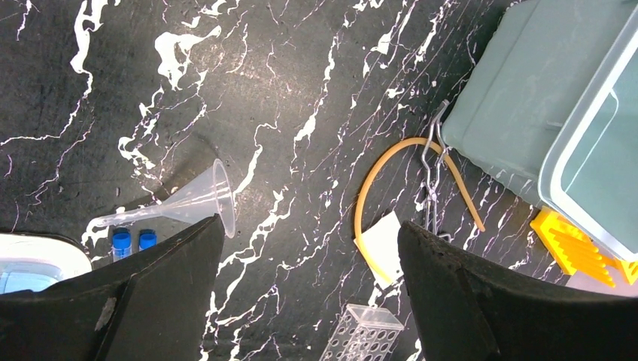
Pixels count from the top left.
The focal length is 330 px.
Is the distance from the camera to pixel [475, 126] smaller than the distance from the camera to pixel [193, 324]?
No

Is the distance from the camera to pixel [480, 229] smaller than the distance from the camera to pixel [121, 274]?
No

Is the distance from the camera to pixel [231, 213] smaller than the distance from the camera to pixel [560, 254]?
Yes

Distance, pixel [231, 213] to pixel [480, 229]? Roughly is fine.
About 0.37 metres apart.

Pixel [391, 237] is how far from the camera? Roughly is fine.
Its depth is about 0.39 metres.

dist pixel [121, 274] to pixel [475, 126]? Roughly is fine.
approx 0.33 metres

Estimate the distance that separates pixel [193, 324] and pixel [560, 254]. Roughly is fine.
Roughly 0.70 metres in a straight line.

